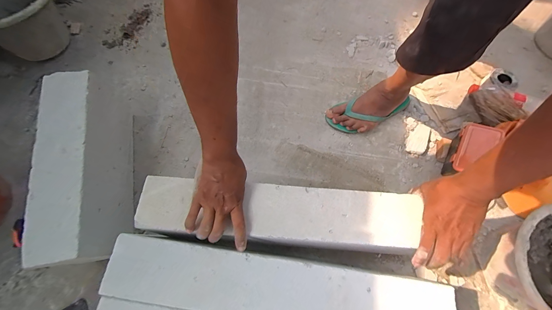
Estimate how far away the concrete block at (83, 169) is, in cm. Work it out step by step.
Edge pixels: (77, 71), (76, 263)
True span: about 45.6 cm
Apparent span = sqrt((77 - 76)^2 + (263 - 71)^2) = 192 px
Focal length: about 240 px
Distance = focal length * true span / apparent span = 240 * 45.6 / 192 = 57.0 cm
